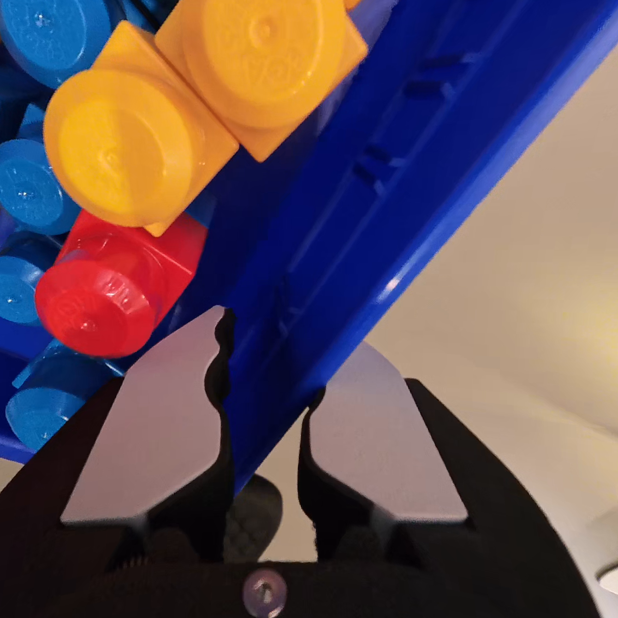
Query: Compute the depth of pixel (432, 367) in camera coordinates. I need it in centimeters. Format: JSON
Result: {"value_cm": 22.9}
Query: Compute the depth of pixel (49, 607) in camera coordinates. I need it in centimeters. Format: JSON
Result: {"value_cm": 4.5}
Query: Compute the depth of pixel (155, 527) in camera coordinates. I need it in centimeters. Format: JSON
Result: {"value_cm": 5.9}
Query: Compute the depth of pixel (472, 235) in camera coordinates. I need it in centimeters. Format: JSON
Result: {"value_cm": 19.1}
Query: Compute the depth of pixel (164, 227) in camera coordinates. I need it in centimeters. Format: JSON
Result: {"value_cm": 9.8}
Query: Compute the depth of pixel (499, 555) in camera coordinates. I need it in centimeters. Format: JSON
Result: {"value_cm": 5.9}
